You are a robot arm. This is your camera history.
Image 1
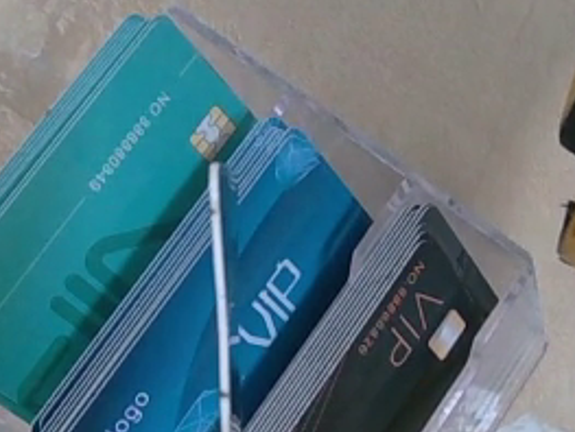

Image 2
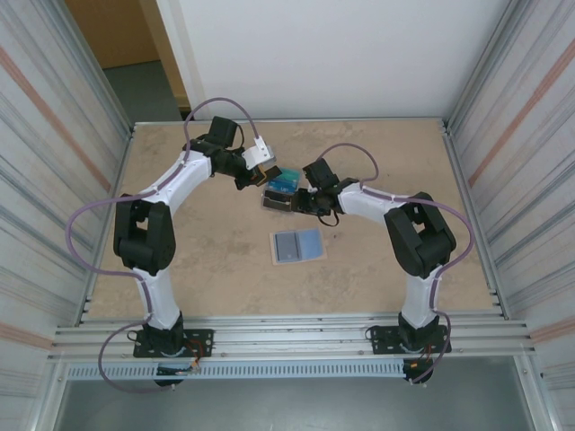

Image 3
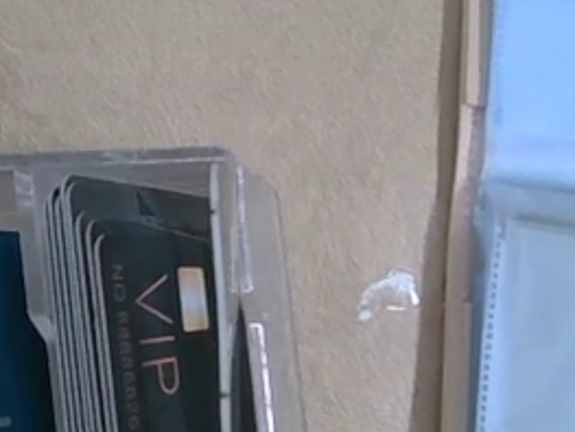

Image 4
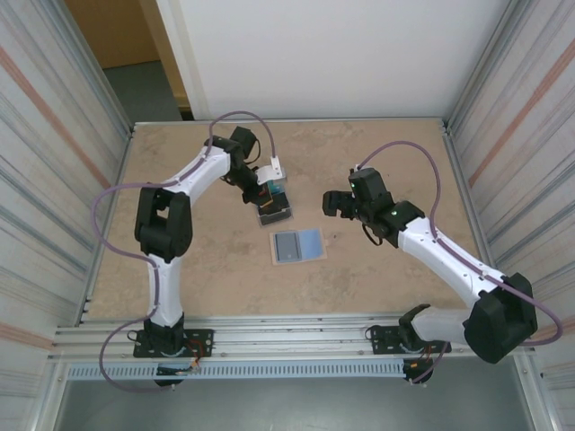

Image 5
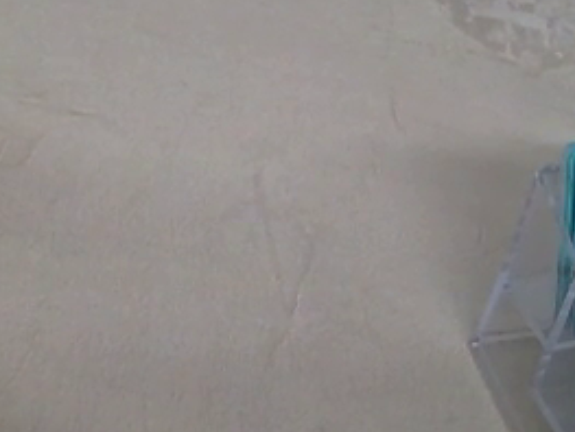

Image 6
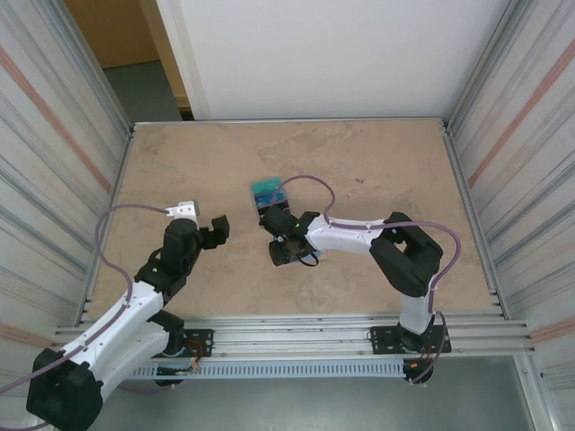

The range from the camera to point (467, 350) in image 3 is seven inches.
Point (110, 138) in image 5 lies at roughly twelve inches from the camera.
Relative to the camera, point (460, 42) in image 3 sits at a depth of eight inches.
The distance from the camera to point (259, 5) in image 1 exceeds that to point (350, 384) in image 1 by three inches.
